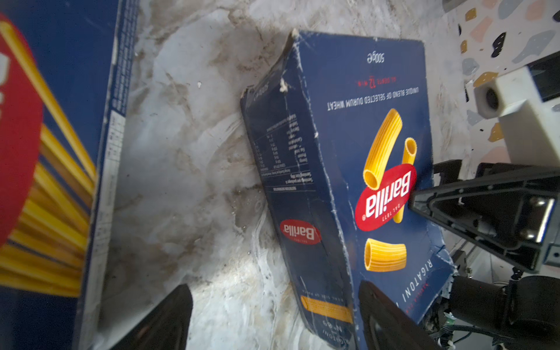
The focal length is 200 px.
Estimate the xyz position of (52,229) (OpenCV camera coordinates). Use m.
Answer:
(-0.081, 0.016, 0.071)

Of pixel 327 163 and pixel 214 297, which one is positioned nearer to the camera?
pixel 327 163

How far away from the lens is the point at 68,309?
7.3 cm

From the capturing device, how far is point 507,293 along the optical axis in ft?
0.909

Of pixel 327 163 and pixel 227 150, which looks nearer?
pixel 327 163

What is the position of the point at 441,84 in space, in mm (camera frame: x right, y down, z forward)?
(304, -170, 363)

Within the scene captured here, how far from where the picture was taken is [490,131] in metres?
0.464

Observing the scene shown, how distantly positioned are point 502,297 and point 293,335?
0.327 metres

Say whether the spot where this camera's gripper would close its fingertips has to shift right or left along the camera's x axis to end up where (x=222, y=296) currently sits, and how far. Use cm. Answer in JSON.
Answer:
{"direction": "left", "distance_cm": 3.8}

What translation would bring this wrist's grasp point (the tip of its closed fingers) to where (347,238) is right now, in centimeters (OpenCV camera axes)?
(3.9, -2.1, 1.3)

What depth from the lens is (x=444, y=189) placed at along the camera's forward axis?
0.500ft

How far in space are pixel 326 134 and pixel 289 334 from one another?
0.158 m

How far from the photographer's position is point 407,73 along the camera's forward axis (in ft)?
0.485

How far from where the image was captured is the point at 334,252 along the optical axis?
11.1 centimetres

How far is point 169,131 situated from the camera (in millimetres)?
123

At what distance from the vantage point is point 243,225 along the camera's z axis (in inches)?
5.80

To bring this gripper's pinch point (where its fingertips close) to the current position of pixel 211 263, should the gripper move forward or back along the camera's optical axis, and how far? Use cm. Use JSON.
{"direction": "forward", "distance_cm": 3.9}

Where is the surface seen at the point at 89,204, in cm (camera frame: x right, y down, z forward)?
(-7.5, 0.8, 7.9)

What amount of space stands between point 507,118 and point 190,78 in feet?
0.862

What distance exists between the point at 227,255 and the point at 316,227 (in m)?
0.068

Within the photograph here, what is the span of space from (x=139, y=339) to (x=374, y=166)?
136 mm

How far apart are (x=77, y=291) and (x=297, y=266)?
4.61 inches

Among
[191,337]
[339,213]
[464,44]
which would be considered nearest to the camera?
[339,213]

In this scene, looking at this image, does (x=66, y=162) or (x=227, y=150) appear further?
(x=227, y=150)

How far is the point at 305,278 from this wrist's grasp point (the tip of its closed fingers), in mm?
52

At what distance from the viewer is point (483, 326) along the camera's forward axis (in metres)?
0.287

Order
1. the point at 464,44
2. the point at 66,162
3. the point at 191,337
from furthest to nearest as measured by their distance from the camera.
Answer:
the point at 464,44 → the point at 191,337 → the point at 66,162
